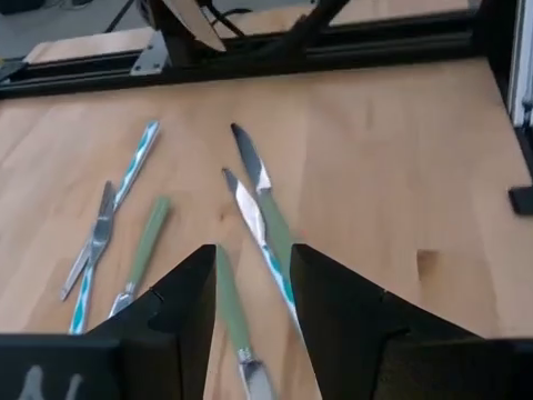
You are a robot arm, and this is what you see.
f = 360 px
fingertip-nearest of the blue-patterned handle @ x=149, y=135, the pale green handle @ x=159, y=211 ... The pale green handle.
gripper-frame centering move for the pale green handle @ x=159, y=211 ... Left 2.9 inches; down 3.0 inches.
